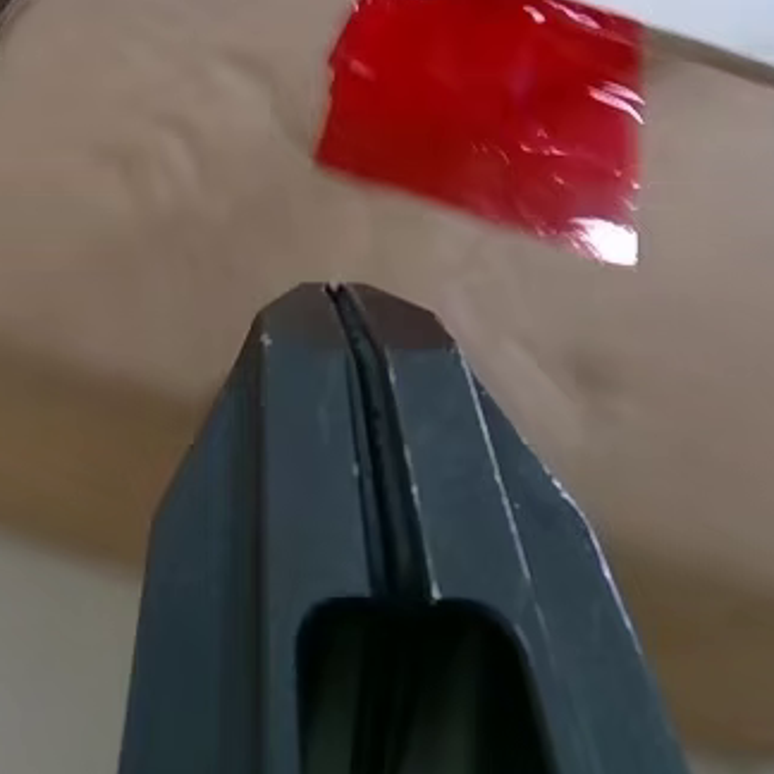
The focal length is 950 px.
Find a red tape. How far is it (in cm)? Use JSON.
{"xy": [486, 96], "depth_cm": 14.6}
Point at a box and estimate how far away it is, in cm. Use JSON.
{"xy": [8, 242], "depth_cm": 11.7}
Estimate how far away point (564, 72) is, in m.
0.151
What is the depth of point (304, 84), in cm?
14.2
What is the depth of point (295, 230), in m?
0.125
